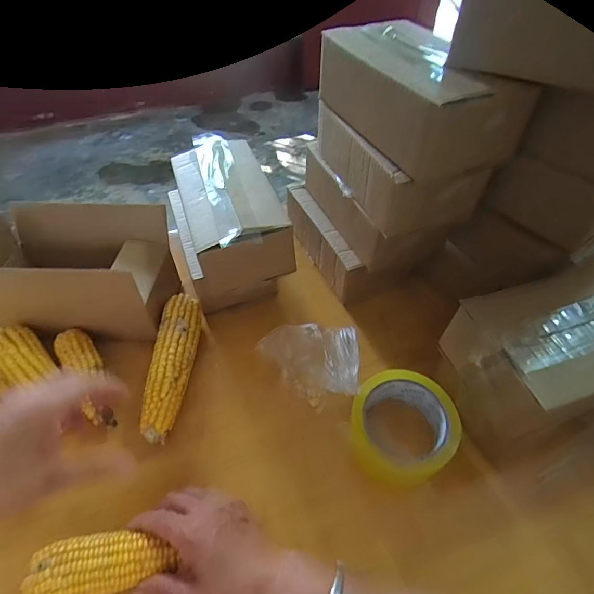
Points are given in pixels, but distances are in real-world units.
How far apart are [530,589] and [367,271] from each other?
0.346m

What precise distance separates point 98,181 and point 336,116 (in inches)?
74.03

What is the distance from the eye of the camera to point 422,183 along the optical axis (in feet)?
1.178

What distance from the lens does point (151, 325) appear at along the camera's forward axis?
0.465 metres

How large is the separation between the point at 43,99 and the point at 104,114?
32.5 cm

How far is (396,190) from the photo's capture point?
367mm

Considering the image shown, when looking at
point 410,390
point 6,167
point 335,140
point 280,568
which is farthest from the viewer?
point 6,167

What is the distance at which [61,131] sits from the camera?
90.10 inches

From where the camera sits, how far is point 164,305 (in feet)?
1.594

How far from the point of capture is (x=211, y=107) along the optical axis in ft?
8.131

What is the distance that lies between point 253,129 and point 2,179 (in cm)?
133.5

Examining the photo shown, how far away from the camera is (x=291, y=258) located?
1.472ft

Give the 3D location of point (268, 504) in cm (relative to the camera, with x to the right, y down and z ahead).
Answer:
(-2.8, 20.4, 37.1)

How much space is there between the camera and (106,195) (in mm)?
1841

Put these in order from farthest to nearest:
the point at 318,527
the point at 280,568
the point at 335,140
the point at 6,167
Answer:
the point at 6,167 → the point at 335,140 → the point at 318,527 → the point at 280,568

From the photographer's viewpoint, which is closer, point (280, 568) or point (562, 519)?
point (280, 568)

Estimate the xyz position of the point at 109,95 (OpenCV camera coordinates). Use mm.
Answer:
(-1166, -1253, 2344)

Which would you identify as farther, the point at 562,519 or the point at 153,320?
the point at 153,320

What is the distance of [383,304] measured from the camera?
0.524 m

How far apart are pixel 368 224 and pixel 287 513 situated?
31.7cm

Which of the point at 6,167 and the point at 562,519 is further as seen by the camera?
the point at 6,167

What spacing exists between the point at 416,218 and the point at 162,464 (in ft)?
1.225

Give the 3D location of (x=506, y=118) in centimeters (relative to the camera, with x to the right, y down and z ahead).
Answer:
(18.6, -15.8, 33.5)
